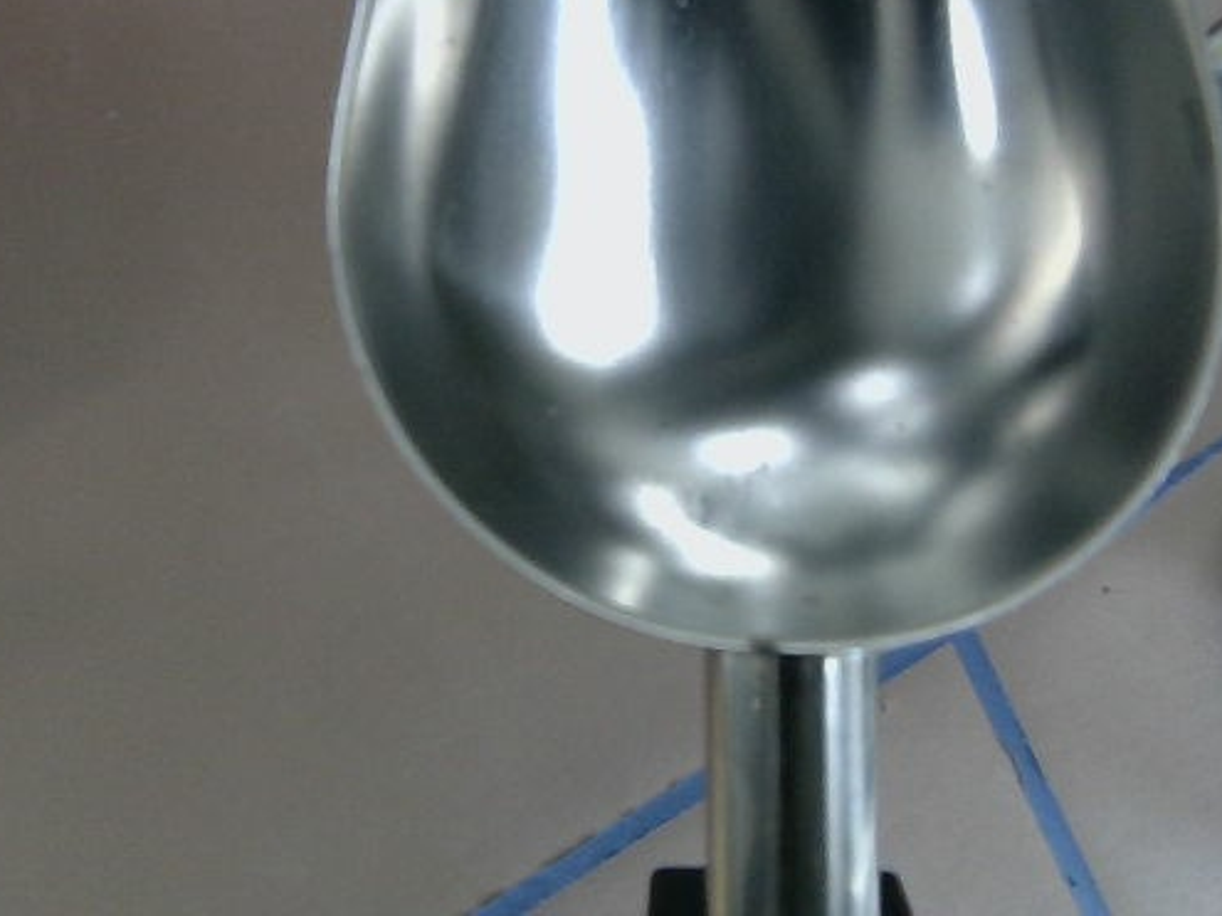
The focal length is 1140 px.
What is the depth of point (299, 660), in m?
0.341
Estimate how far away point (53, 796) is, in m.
0.324
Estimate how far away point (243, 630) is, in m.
0.336
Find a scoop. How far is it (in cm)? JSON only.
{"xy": [783, 230], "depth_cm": 14.9}
